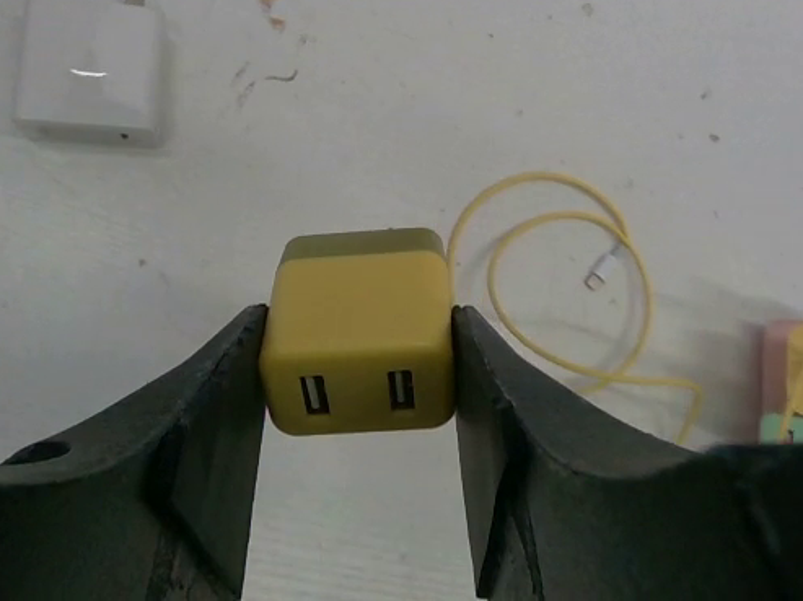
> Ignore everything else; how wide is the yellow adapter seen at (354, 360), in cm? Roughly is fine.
4
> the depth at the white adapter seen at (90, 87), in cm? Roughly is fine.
26
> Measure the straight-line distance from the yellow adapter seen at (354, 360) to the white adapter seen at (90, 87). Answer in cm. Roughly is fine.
19
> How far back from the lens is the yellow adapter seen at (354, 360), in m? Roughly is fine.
0.13
